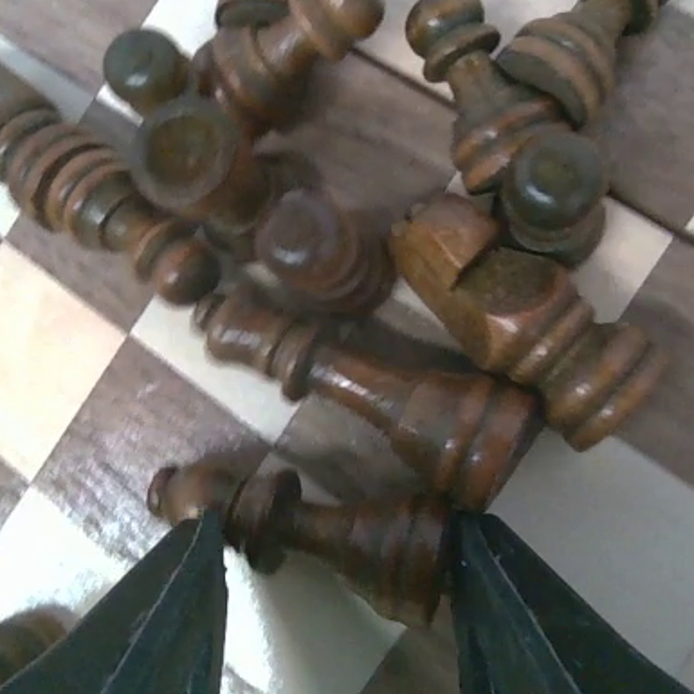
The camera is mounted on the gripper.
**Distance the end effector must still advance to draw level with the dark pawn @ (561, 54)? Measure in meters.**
Estimated 0.025 meters.

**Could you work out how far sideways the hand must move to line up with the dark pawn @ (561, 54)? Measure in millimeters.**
Maybe 28 millimeters to the right.

